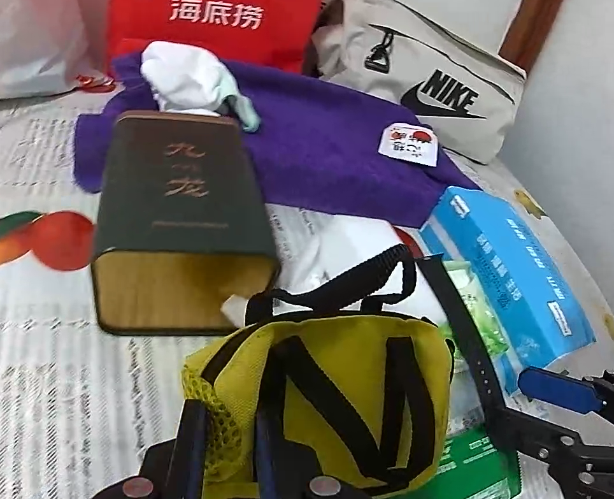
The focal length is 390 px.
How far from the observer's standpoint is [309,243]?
0.265 m

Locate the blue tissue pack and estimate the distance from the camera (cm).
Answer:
(506, 265), 25.2 cm

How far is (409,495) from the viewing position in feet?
0.525

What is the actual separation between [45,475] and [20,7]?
1.127ft

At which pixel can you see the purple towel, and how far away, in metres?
(330,150), 0.374 metres

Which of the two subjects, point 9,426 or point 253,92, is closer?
point 9,426

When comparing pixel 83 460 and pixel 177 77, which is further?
pixel 177 77

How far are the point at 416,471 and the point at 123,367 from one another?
136 millimetres

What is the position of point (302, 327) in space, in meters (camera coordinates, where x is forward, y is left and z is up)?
(0.128, 0.001, -0.026)

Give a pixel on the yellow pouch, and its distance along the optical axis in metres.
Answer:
(337, 412), 0.121 metres

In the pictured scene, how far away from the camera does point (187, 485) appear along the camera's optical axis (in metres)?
0.070

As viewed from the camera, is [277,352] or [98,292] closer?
[277,352]

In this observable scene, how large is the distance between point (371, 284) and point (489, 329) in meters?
0.152

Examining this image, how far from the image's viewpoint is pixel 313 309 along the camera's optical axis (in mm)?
136

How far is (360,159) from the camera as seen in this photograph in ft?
1.260

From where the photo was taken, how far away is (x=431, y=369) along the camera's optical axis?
0.437 feet

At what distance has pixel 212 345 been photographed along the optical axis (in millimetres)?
123

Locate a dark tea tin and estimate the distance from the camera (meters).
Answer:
[181, 227], 0.152 meters

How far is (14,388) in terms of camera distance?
0.131 meters

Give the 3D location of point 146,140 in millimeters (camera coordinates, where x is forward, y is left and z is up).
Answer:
(189, 81, 60)

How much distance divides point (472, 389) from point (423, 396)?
0.114 meters
